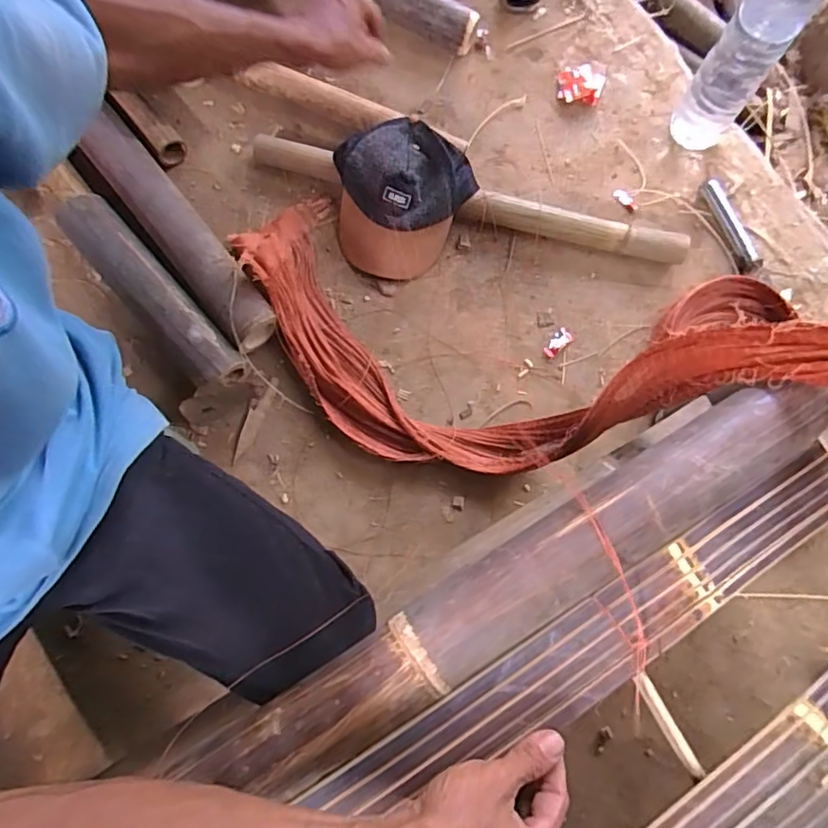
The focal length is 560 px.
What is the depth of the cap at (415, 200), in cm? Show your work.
Endpoints: (403, 117), (403, 282)
Real size ≈ 24.5 cm
Size in the image = 282 - 117 = 165 px
Depth = focal length × real size / size in the image = 560 × 24.5 / 165 = 83.2 cm
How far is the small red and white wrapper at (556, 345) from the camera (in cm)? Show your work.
Endpoints: (544, 355), (570, 332)
Real size ≈ 5.2 cm
Size in the image = √((570 - 544)² + (355 - 332)²) = 35 px
Depth = focal length × real size / size in the image = 560 × 5.2 / 35 = 83.2 cm
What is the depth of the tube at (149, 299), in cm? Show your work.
Endpoints: (67, 199), (227, 382)
Real size ≈ 34.0 cm
Size in the image = √((227 - 67)² + (382 - 199)²) = 243 px
Depth = focal length × real size / size in the image = 560 × 34.0 / 243 = 78.4 cm
